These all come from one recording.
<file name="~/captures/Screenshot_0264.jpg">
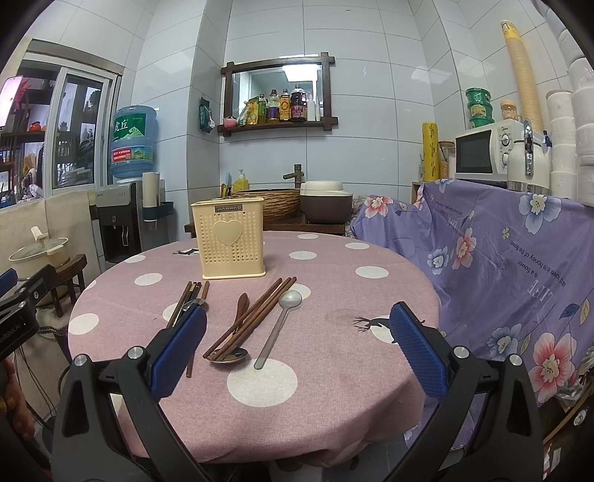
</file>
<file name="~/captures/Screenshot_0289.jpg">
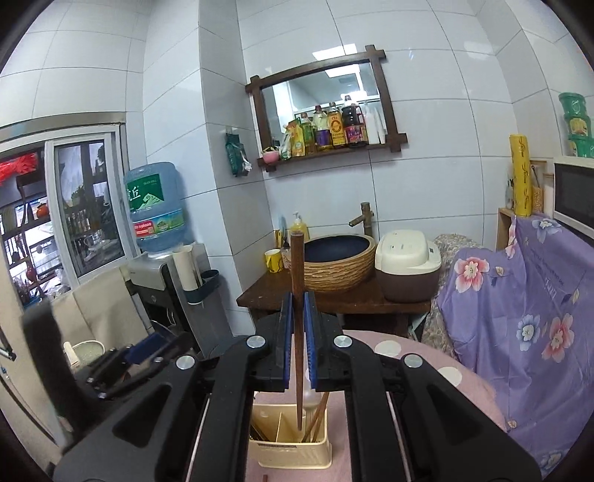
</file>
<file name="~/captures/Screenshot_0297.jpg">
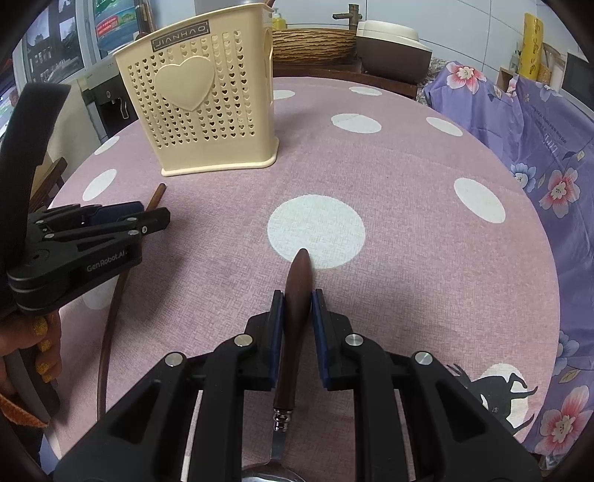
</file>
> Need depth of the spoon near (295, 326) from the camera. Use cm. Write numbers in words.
eleven centimetres
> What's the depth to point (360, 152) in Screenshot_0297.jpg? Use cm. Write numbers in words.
twenty-three centimetres
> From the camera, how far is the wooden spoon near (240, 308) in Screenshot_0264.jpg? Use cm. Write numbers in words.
thirty-three centimetres
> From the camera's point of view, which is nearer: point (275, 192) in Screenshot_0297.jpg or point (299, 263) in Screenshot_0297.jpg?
point (299, 263) in Screenshot_0297.jpg
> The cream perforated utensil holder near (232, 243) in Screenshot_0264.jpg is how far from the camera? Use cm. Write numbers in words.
forty-four centimetres
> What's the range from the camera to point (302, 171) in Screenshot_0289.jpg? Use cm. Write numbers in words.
one hundred nineteen centimetres
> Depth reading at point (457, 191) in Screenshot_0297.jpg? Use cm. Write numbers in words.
nineteen centimetres
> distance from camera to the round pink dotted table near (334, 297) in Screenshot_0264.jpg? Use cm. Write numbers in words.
thirty-eight centimetres
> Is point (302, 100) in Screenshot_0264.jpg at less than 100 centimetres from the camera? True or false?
false
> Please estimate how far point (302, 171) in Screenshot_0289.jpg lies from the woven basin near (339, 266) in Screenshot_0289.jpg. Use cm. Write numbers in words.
sixty-one centimetres
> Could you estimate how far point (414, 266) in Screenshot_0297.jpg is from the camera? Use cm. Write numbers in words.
fourteen centimetres
